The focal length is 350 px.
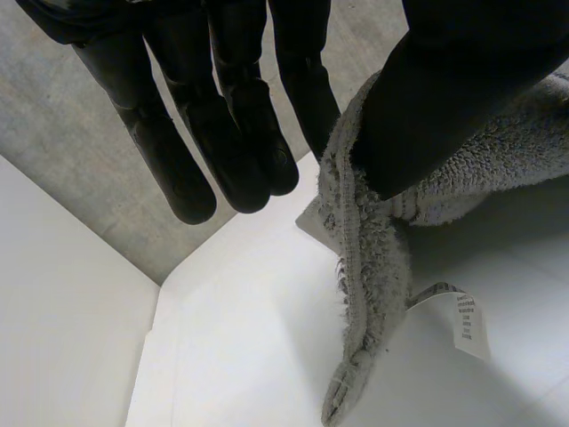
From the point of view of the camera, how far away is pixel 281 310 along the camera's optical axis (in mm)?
335

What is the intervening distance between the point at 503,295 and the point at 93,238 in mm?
607

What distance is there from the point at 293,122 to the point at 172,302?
14.75 inches

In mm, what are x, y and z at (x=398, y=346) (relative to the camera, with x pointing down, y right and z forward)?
(82, 72, 220)

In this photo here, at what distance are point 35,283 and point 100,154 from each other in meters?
0.246

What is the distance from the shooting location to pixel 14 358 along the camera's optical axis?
13.34 inches

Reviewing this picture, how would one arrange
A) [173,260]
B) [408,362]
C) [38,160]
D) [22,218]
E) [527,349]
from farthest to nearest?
[173,260] > [38,160] > [22,218] > [408,362] > [527,349]

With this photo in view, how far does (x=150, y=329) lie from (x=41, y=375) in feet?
0.639

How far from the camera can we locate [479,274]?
0.720ft

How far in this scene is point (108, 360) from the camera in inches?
16.59

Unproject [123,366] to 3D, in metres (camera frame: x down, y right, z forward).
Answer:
(0.188, -0.202, 0.432)

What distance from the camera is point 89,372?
38.8cm

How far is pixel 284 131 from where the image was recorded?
64.2 centimetres

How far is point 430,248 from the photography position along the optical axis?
26.3 cm

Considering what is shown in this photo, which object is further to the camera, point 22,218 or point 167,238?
point 167,238

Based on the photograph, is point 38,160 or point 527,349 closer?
point 527,349

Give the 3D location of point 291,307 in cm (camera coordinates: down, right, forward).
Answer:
(8.6, 0.5, 32.9)

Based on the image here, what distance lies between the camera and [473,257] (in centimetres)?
23.1

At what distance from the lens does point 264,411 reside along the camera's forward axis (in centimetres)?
25.4

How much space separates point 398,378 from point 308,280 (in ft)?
0.490

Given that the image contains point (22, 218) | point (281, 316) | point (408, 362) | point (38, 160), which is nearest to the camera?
point (408, 362)

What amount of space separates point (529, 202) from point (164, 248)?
1.929 feet

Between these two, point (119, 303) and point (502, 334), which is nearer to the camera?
point (502, 334)
